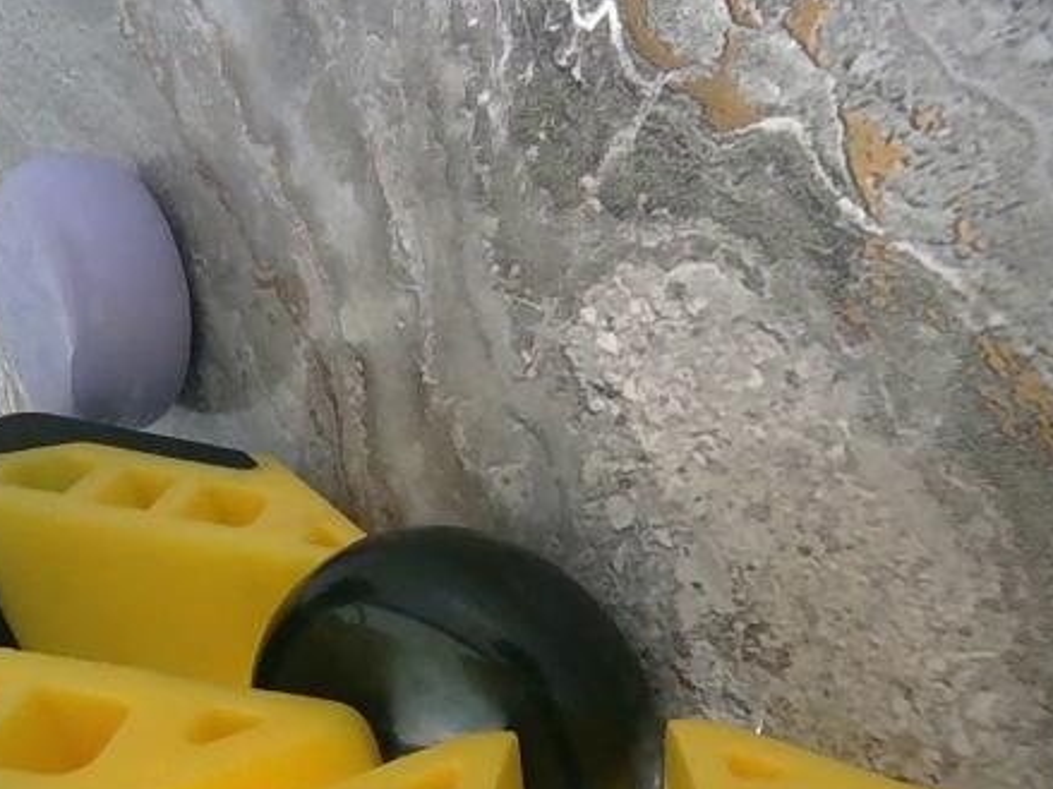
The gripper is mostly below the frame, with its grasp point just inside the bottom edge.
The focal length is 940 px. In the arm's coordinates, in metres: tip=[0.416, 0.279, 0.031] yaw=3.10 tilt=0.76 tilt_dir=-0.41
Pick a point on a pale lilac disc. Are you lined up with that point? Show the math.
Pale lilac disc: pixel (92, 288)
Where the gripper would land if lowered straight down: (591, 768)
Offset right in the picture ≈ -0.099 m
Offset up in the picture ≈ 0.046 m
Picture right, in the arm's axes = (cos(yaw), sin(yaw)) = (cos(3.10), sin(3.10)) = (-0.999, 0.042)
Picture up, in the arm's axes = (-sin(yaw), cos(yaw)) = (-0.042, -0.999)
Move = offset right × picture right + offset up × picture up = -0.099 × (-0.999, 0.042) + 0.046 × (-0.042, -0.999) = (0.097, -0.050) m
Target = tip + move = (0.416, 0.279) + (0.097, -0.050) = (0.513, 0.229) m
Length of the move = √(0.097² + (-0.050)²) = 0.109 m
Lined up (within 0.02 m)? 0.109 ≥ 0.02, so no
